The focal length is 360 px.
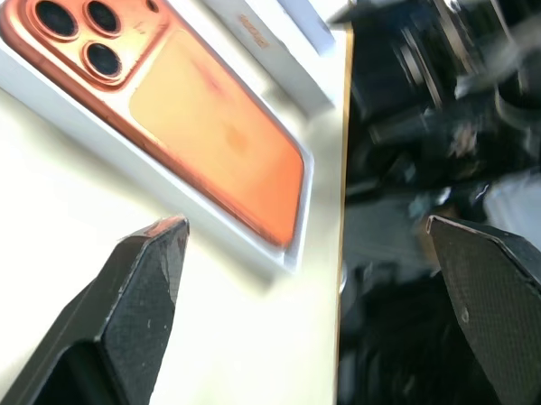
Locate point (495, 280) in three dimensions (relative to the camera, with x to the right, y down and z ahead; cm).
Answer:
(4.6, 1.6, 7.2)

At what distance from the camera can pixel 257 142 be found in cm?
20.5

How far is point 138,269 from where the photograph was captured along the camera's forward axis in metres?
0.066

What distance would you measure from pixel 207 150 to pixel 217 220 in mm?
34

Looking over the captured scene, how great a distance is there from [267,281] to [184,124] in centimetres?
9.1

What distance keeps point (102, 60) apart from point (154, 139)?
0.118 feet

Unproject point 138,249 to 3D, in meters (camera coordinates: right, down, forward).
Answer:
(-0.026, 0.009, 0.071)

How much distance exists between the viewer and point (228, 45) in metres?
0.239

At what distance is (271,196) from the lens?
7.83 inches

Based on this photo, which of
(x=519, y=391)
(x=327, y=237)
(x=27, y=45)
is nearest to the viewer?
(x=519, y=391)

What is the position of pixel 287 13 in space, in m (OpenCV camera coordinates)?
(0.013, -0.146, 0.273)

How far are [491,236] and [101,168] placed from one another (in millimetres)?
129

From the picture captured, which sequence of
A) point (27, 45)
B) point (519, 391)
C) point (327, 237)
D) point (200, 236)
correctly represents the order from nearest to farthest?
point (519, 391)
point (27, 45)
point (200, 236)
point (327, 237)

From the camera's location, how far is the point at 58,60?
0.413 feet

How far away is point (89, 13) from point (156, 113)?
4.5 cm

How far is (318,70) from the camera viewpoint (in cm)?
28.9

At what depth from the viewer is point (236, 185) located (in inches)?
7.07

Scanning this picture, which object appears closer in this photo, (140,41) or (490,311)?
(490,311)

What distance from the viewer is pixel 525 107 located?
216 mm

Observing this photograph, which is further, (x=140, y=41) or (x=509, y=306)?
(x=140, y=41)

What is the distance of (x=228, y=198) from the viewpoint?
0.172m

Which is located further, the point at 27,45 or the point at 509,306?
the point at 27,45
